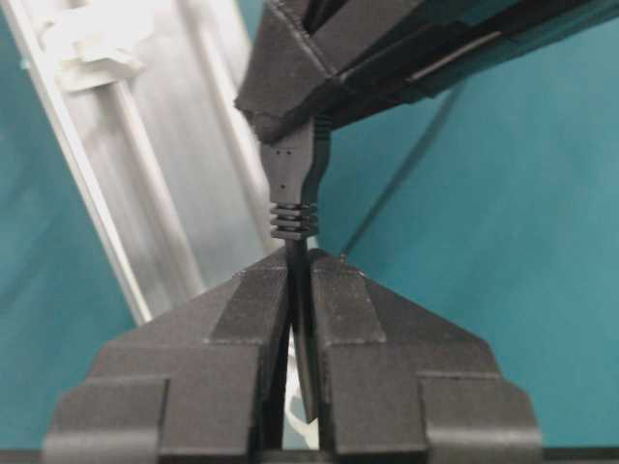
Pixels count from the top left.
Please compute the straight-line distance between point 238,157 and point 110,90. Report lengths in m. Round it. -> About 0.04 metres.
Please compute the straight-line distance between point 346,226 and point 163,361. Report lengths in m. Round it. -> About 0.17 metres.
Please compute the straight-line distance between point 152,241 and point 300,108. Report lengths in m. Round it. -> About 0.08 metres.
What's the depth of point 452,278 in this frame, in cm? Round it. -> About 26 centimetres.
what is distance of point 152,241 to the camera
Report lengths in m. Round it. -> About 0.18 metres.
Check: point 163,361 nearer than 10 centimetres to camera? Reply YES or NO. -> YES.
